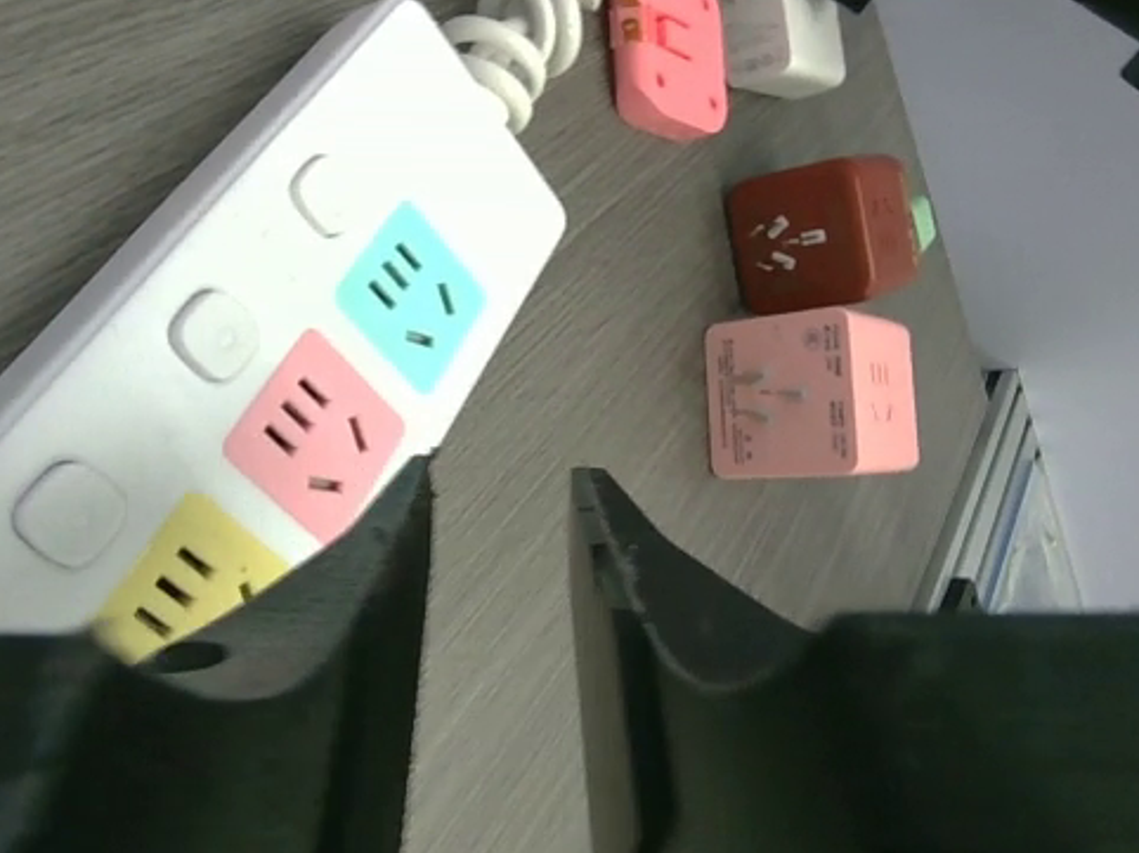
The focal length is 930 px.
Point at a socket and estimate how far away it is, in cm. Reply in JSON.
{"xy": [317, 438], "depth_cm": 19.2}
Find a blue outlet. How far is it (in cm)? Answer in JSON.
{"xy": [407, 291], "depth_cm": 21.3}
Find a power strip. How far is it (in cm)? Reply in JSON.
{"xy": [296, 327], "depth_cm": 19.0}
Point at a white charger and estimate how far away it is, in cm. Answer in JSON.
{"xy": [785, 48], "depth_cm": 37.7}
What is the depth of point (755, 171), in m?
0.41
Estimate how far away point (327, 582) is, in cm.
9.3
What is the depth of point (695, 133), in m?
0.35
